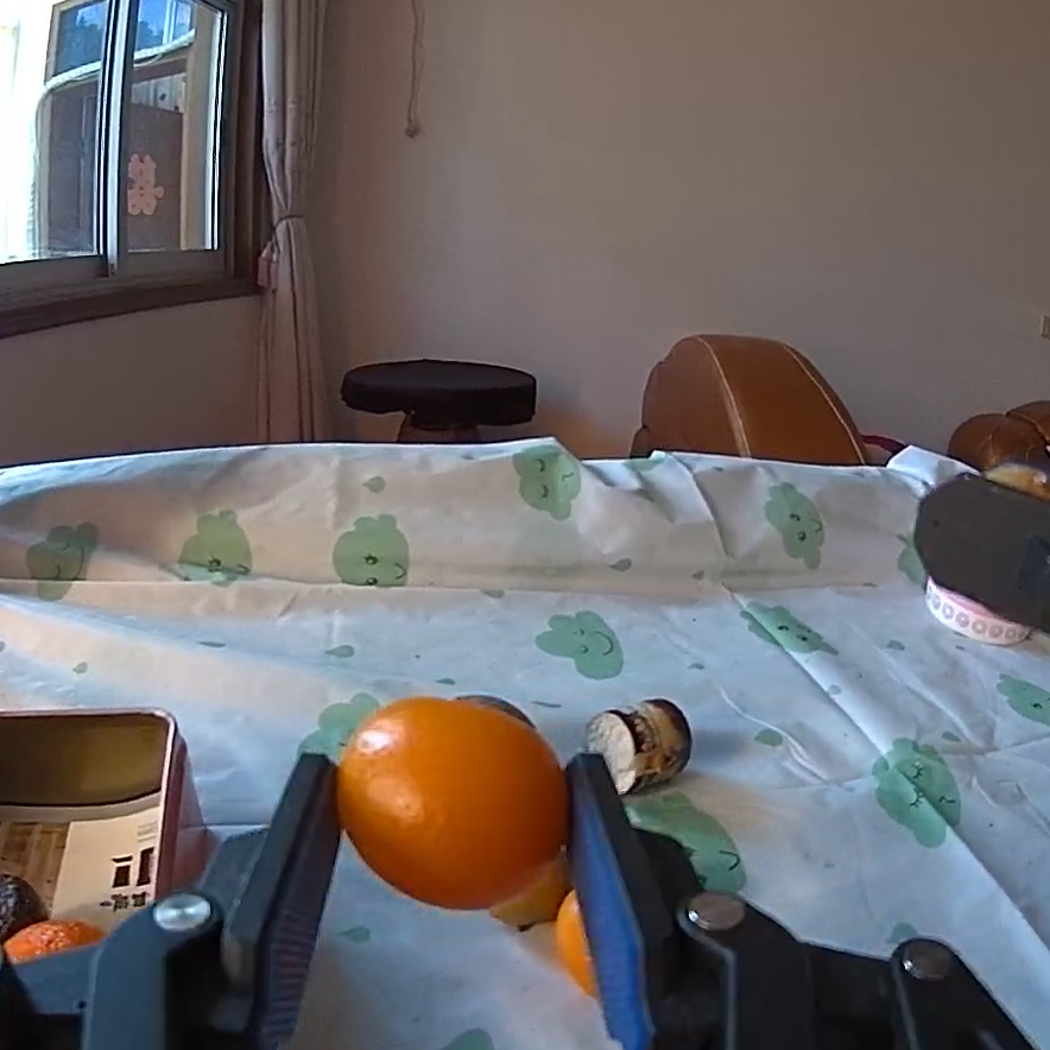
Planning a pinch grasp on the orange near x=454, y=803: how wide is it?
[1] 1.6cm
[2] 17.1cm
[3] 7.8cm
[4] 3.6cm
[4] 3.6cm
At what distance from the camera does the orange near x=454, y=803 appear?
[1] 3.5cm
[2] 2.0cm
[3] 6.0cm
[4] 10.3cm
[4] 10.3cm
